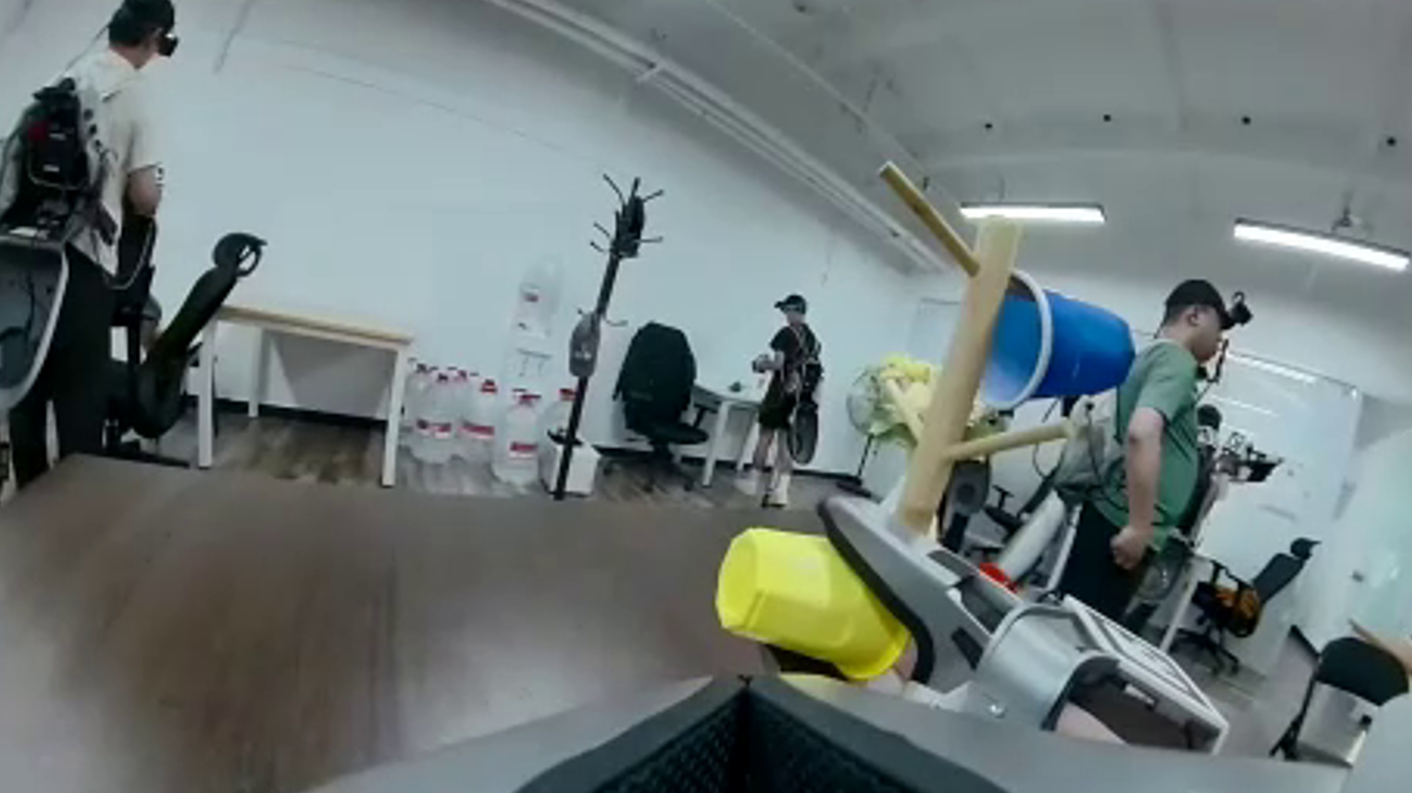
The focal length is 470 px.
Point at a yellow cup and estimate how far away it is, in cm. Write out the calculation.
Pixel: (788, 592)
Endpoints: (794, 652), (834, 551)
Size in the image = sqrt((834 - 794)^2 + (652 - 551)^2) = 109 px
True size ≈ 5.0 cm
Distance = focal length * true size / size in the image = 470 * 5.0 / 109 = 21.6 cm
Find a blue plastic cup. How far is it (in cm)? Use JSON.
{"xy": [1052, 349], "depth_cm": 19.3}
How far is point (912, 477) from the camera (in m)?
0.226
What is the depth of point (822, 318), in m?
4.396
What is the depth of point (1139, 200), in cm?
318.7
